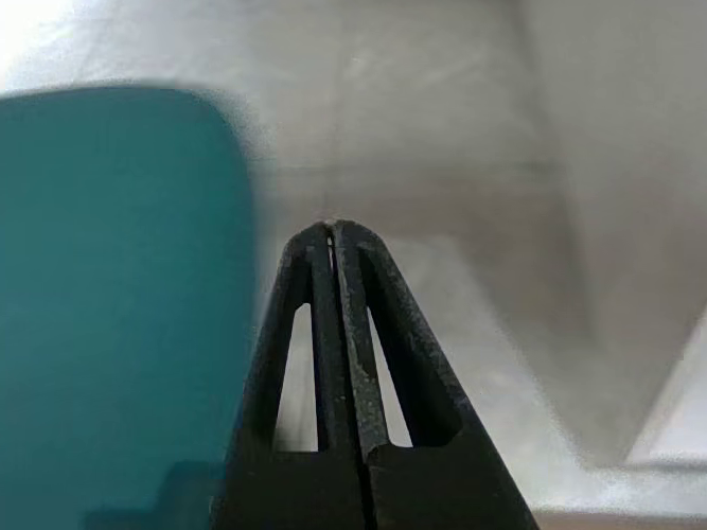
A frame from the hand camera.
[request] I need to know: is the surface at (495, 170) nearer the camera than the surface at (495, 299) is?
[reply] no
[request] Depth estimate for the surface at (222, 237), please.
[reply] 27.2 cm
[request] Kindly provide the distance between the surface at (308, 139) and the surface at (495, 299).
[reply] 47.8 cm
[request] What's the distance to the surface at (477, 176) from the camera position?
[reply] 115.1 cm
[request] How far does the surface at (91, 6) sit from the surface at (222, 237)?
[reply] 164.3 cm
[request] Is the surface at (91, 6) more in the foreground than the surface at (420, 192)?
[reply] no
